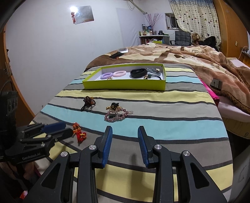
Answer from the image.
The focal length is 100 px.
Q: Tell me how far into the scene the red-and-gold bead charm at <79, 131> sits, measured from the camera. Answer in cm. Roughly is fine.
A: 18cm
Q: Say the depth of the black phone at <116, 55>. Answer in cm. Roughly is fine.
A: 93cm
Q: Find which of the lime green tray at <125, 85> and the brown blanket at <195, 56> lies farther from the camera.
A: The brown blanket
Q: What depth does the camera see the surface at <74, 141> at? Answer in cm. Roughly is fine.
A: 16cm
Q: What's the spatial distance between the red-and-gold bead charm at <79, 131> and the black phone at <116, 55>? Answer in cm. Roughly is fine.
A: 95cm
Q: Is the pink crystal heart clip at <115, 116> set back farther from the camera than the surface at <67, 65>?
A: No
